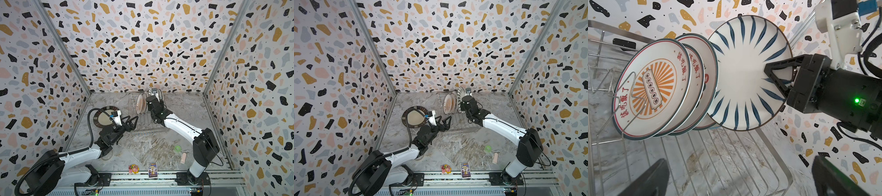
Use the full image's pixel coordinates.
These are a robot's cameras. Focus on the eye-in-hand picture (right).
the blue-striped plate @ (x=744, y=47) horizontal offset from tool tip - right: 11 millimeters
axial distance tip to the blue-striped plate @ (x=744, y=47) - 226 millimeters
